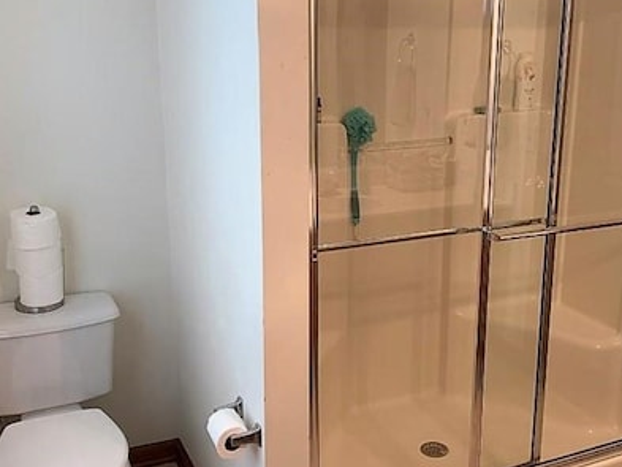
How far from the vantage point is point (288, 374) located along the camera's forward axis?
77.5 inches

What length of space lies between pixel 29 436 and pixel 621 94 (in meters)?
2.22

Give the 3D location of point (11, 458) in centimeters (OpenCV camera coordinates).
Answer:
(-80, 60, 224)

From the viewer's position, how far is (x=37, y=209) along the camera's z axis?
247cm

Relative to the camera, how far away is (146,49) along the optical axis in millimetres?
2553

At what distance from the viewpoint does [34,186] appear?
8.32 ft

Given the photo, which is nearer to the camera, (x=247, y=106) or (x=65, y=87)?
(x=247, y=106)

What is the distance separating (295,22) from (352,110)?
1.01m

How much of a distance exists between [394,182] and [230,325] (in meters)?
0.91

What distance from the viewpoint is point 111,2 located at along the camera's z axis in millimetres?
2483

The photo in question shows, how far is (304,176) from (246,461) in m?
0.81

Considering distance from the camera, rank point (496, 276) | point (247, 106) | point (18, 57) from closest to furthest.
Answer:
1. point (247, 106)
2. point (18, 57)
3. point (496, 276)

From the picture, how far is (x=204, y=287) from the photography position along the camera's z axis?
7.86 ft

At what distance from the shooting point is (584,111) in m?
2.81

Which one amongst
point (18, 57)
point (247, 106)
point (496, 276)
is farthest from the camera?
point (496, 276)

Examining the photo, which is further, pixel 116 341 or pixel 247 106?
pixel 116 341

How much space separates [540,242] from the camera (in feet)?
8.82

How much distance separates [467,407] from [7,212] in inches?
65.6

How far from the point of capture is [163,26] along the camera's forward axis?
249cm

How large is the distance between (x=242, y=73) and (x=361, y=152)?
38.1 inches

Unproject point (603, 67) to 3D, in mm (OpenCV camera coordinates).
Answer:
(1046, -594, 2788)

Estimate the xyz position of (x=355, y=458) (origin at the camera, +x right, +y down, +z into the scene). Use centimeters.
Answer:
(15, 75, 269)

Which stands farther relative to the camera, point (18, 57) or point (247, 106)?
point (18, 57)
